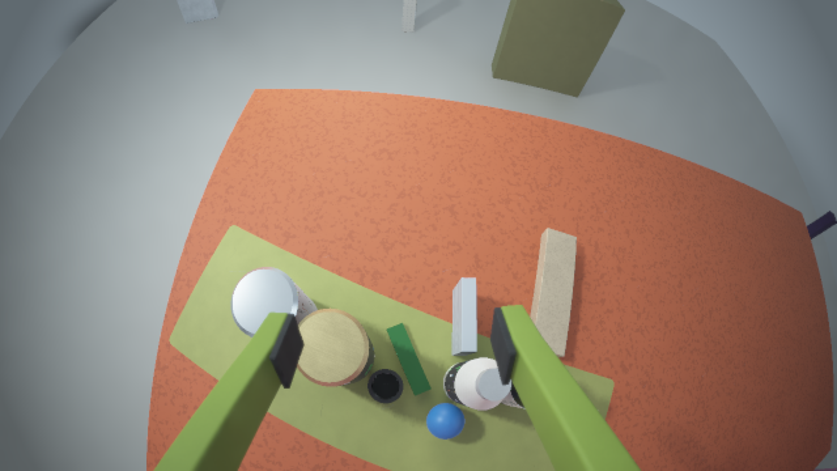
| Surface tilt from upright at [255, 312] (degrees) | 90 |
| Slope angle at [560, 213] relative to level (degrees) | 0 |
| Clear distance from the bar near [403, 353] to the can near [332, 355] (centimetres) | 2.3 |
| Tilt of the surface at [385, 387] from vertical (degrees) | 89 |
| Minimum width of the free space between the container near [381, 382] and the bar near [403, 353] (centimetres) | 0.7 |
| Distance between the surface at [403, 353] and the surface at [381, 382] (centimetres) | 4.5 |
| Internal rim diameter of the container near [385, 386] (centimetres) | 3.2 |
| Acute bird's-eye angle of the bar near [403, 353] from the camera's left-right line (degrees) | 67 |
